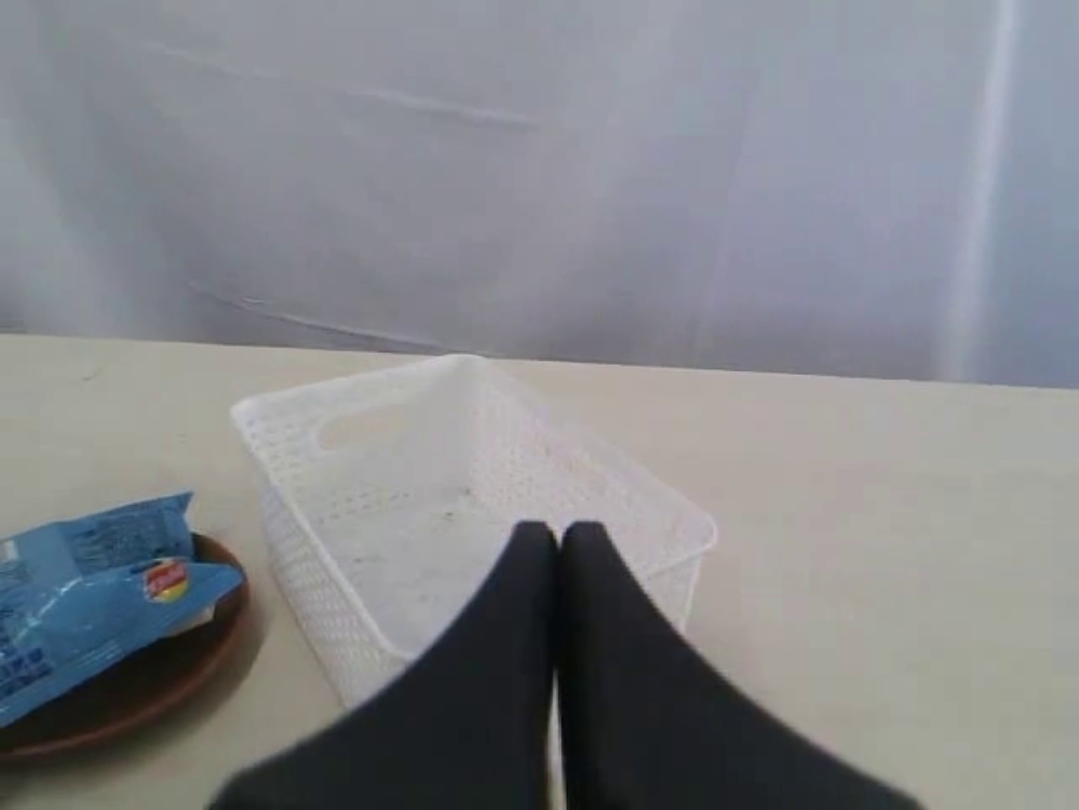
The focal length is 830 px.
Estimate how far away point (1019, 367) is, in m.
0.93
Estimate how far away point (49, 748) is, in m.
0.32
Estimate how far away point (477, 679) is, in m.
0.07
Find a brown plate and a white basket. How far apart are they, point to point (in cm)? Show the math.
Brown plate: pixel (155, 679), depth ≈ 36.9 cm
White basket: pixel (402, 471), depth ≈ 49.9 cm
Difference across the image ≈ 11.4 cm
Depth difference = 49.9 - 36.9 = 13.0 cm
Total distance = √(difference across the image² + depth difference²) = √(11.4² + 13.0²) = 17.3 cm
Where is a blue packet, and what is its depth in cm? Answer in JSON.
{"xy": [64, 631], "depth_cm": 33.6}
